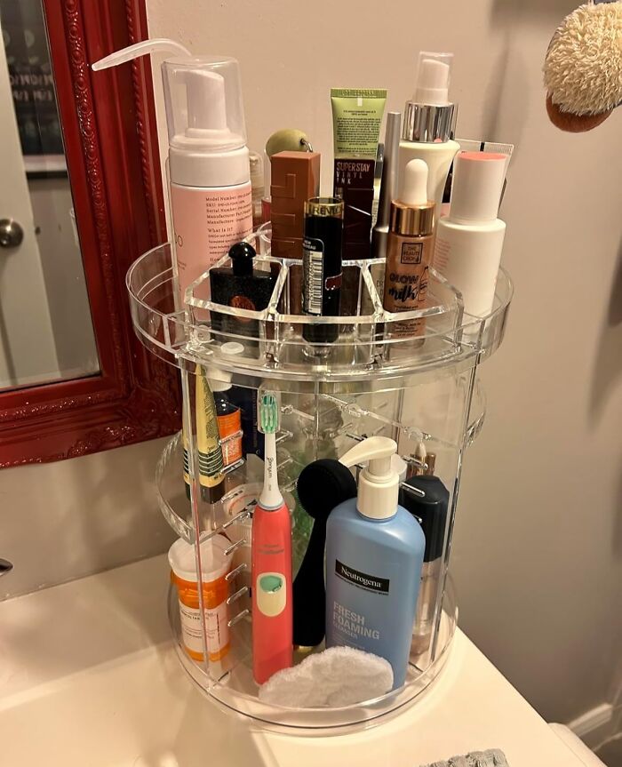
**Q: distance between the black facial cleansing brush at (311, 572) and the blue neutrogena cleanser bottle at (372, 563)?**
About 0.086m.

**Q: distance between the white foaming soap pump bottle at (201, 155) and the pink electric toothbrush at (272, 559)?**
About 0.315m.

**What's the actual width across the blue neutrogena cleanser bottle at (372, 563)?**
About 0.076m.

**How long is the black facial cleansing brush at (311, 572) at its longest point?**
About 0.158m.

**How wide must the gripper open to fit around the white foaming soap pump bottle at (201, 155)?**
About 0.056m.

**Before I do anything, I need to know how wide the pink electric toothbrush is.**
About 0.030m.

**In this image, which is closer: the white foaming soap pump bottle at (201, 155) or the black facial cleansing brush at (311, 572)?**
The white foaming soap pump bottle.

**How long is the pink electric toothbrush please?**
About 0.225m.

